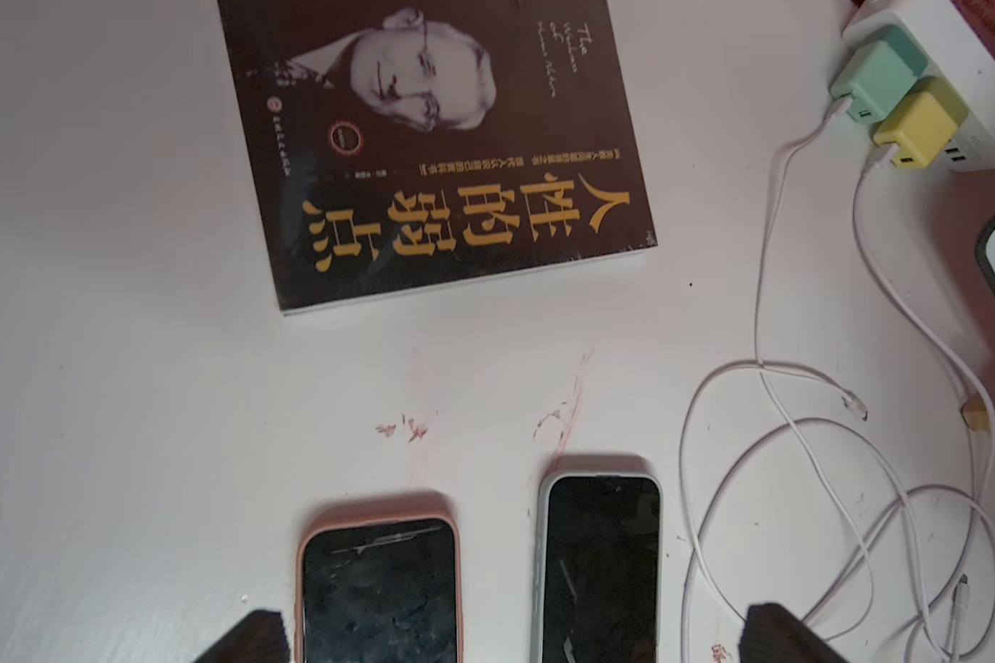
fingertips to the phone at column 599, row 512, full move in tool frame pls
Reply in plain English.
You'd move 0.047 metres right, 0.109 metres down and 0.143 metres forward.
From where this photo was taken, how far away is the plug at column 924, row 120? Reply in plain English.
0.352 metres from the camera.
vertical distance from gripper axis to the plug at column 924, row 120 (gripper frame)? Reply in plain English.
Just 0.072 metres up.
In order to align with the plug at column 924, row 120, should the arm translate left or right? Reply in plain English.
My answer: right.
